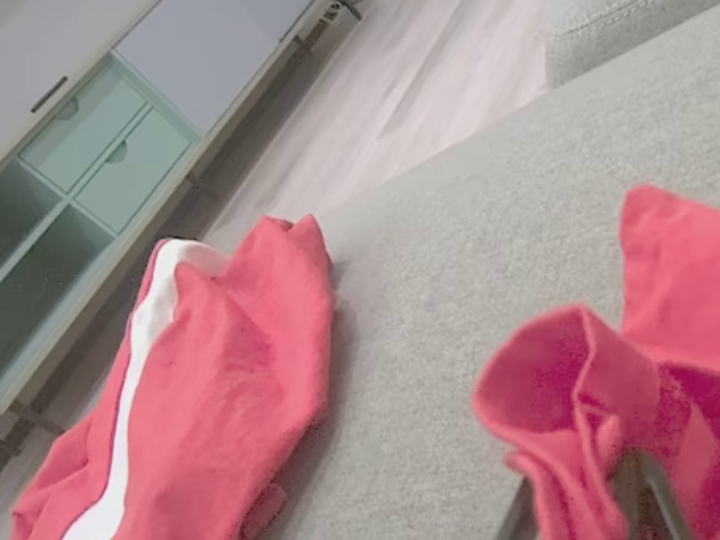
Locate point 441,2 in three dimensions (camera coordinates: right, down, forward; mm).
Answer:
(257, -799, 2541)

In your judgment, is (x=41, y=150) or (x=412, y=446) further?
(x=41, y=150)

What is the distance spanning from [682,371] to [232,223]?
2343mm

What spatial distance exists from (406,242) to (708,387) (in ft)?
0.836

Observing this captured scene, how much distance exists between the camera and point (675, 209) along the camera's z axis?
0.149m

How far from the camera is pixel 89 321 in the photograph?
243.6 cm

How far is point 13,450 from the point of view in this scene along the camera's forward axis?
7.809ft

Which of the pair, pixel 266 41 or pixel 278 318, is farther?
pixel 266 41

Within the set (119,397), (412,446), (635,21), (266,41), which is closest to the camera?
(412,446)

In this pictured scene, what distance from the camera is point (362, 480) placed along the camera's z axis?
0.252m

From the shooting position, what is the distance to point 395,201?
1.423 ft

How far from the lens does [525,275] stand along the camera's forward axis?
261 mm

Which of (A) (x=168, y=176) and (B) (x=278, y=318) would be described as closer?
(B) (x=278, y=318)

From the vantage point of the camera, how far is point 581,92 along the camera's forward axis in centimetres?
36.5

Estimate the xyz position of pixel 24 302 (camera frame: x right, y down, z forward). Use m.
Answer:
(-0.812, 0.098, 2.249)

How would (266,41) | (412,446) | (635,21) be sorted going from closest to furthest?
(412,446) < (635,21) < (266,41)

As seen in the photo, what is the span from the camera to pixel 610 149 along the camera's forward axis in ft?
0.937

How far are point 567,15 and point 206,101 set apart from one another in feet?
7.236

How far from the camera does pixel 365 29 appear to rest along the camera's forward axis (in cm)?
306.8

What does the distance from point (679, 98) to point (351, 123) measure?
2.038 meters

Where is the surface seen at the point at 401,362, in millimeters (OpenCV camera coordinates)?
(14, 33, 286)

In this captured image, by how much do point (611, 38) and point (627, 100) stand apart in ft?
0.823

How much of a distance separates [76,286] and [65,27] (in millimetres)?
985
